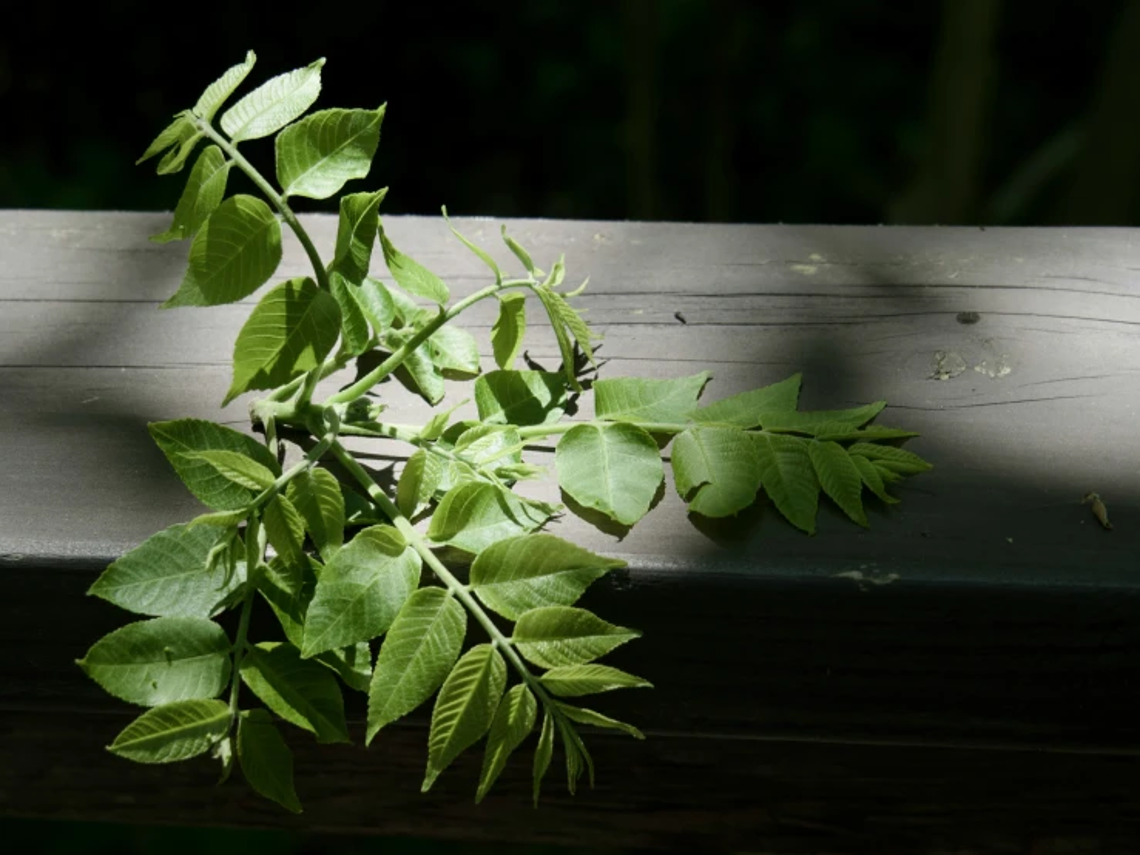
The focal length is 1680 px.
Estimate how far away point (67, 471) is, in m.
0.587
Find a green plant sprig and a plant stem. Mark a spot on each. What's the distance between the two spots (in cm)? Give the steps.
Green plant sprig: pixel (443, 485), depth ≈ 54.1 cm
Plant stem: pixel (437, 565), depth ≈ 50.6 cm
Offset in the image plane ≈ 2.3 cm
Depth offset = 54.1 - 50.6 = 3.5 cm
Straight-line distance = sqrt(offset in the image plane^2 + depth offset^2) = sqrt(2.3^2 + 3.5^2) = 4.2 cm
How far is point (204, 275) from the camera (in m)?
0.522
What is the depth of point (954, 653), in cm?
53.3
